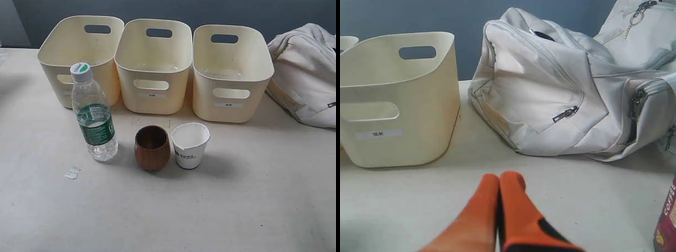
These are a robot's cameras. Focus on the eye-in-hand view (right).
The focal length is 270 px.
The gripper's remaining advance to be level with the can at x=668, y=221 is 9 cm.
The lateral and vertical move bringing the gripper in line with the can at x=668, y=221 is 15 cm right and 10 cm down.
